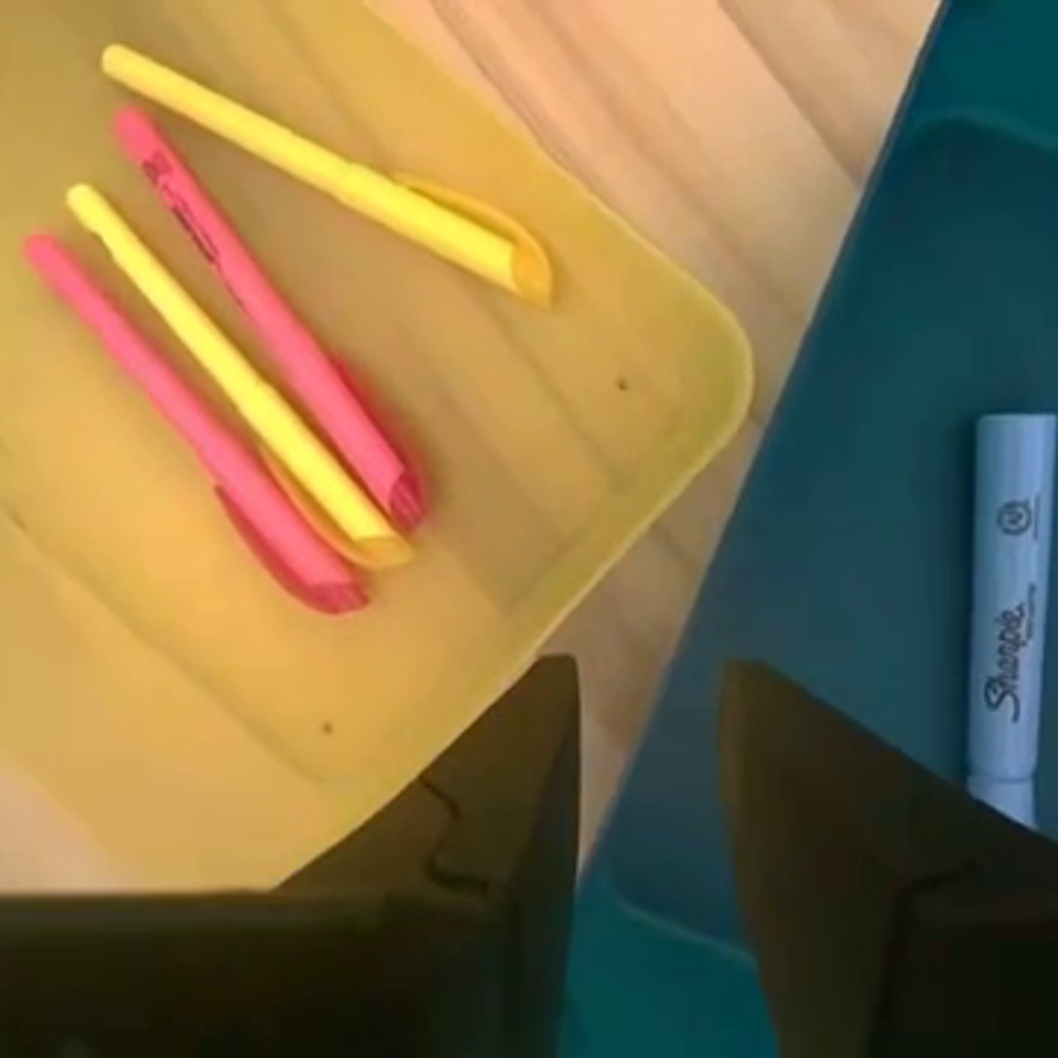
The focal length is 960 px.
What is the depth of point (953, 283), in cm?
24.5
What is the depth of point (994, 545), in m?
0.24
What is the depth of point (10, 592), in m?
0.29
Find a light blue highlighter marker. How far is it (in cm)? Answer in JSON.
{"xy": [1015, 504], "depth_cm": 23.7}
